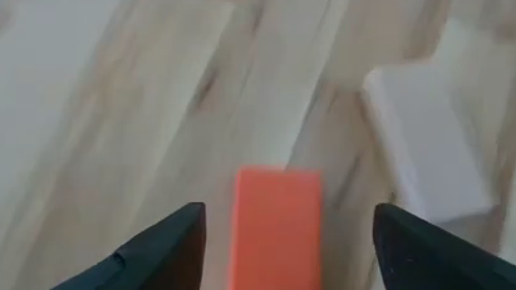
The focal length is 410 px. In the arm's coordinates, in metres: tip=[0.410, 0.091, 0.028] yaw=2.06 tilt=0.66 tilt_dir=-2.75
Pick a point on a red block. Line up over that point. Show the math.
Red block: pixel (276, 263)
Going straight down, the gripper lands at: (285, 234)
Error right in the image ≈ -0.002 m
Error up in the image ≈ -0.009 m
Image right, in the arm's axes = (cos(yaw), sin(yaw)) = (cos(2.06), sin(2.06)) = (-0.470, 0.883)
Image up, in the arm's axes = (-sin(yaw), cos(yaw)) = (-0.883, -0.470)
Move = error right × image right + error up × image up = -0.002 × (-0.470, 0.883) + (-0.009) × (-0.883, -0.470) = (0.009, 0.002) m
Target = tip + move = (0.410, 0.091) + (0.009, 0.002) = (0.419, 0.093) m
Distance to move = √(0.009² + 0.002²) = 0.009 m
Lined up to begin with (within 0.02 m)? 0.009 < 0.02, so yes
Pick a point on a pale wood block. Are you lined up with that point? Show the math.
Pale wood block: pixel (427, 142)
Going straight down, the gripper lands at: (285, 234)
Error right in the image ≈ 0.057 m
Error up in the image ≈ 0.037 m
Image right, in the arm's axes = (cos(yaw), sin(yaw)) = (cos(2.06), sin(2.06)) = (-0.470, 0.883)
Image up, in the arm's axes = (-sin(yaw), cos(yaw)) = (-0.883, -0.470)
Move = error right × image right + error up × image up = 0.057 × (-0.470, 0.883) + 0.037 × (-0.883, -0.470) = (-0.059, 0.033) m
Target = tip + move = (0.410, 0.091) + (-0.059, 0.033) = (0.351, 0.124) m
Distance to move = √((-0.059)² + 0.033²) = 0.068 m
Lined up (within 0.02 m)? 0.068 ≥ 0.02, so no
